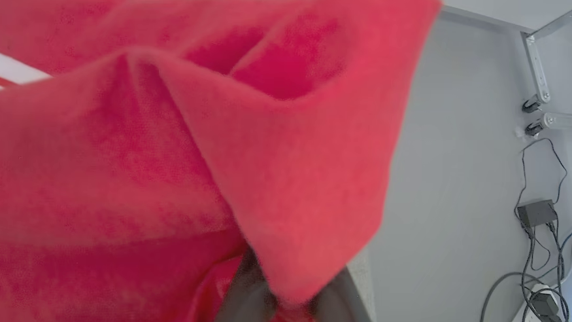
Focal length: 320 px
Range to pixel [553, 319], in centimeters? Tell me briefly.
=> Relative to the camera, pixel [553, 319] sits at a depth of 62.4 cm.
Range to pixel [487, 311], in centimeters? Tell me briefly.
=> Relative to the camera, pixel [487, 311] sits at a depth of 60.2 cm.
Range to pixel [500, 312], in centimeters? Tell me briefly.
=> Relative to the camera, pixel [500, 312] sits at a depth of 61.1 cm.
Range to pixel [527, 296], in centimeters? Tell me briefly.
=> Relative to the camera, pixel [527, 296] sits at a depth of 63.7 cm.
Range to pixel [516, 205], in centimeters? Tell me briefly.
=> Relative to the camera, pixel [516, 205] sits at a depth of 68.5 cm.
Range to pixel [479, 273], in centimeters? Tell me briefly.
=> Relative to the camera, pixel [479, 273] sits at a depth of 61.2 cm.
